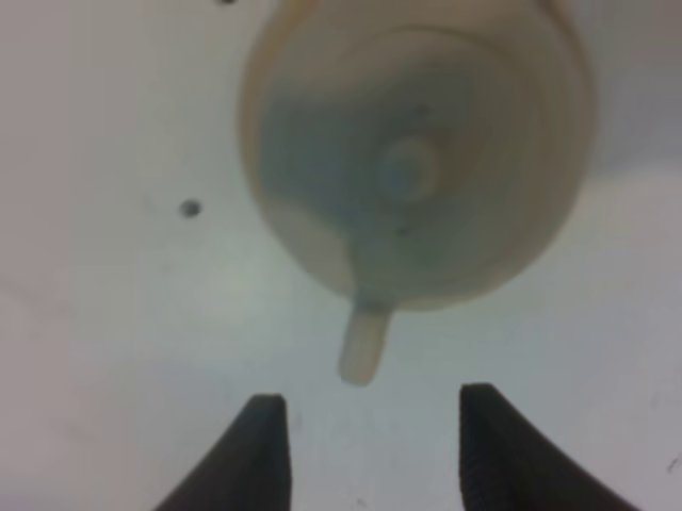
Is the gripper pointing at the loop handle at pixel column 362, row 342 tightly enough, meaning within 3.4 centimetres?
No
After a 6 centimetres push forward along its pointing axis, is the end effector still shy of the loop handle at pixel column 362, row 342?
Yes
